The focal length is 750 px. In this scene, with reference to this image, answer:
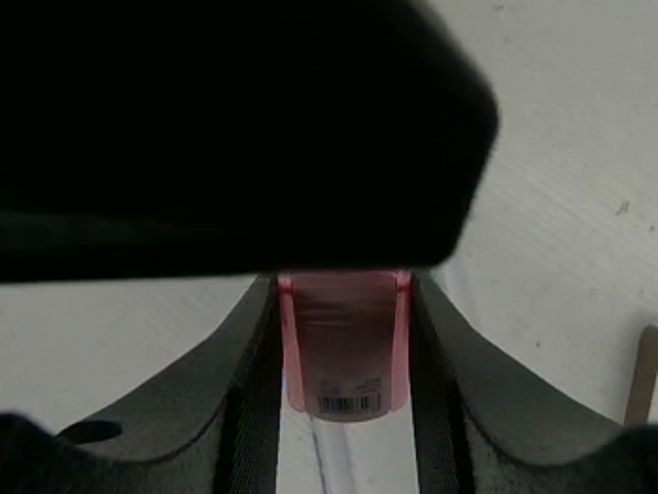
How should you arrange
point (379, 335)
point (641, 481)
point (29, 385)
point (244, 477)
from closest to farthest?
point (641, 481) < point (244, 477) < point (379, 335) < point (29, 385)

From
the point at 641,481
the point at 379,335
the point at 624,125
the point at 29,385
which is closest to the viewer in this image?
the point at 641,481

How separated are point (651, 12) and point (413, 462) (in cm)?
21.9

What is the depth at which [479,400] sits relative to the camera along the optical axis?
0.086m

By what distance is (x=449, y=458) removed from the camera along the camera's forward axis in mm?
81

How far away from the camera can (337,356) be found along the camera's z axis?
0.143 m

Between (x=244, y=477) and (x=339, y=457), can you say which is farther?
(x=339, y=457)

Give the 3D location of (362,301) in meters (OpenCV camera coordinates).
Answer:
(0.006, 0.010, 0.136)

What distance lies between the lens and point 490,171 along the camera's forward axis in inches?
12.50

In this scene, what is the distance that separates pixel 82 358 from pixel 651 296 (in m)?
0.249

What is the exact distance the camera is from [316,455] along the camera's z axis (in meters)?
0.330

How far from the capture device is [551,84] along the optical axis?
313mm

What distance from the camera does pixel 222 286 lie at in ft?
1.087

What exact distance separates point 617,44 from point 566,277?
102 millimetres

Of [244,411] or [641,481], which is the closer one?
[641,481]

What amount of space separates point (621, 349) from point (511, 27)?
145 mm

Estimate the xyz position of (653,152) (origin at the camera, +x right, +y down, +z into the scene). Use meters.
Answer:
(0.138, -0.040, 0.310)

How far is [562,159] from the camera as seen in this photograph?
0.314 metres

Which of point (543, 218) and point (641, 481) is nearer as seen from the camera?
point (641, 481)

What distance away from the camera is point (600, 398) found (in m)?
0.316

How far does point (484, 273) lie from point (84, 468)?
287 mm

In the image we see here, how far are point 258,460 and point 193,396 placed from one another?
1.5 cm

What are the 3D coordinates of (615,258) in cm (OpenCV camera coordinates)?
(12.2, 0.5, 31.3)
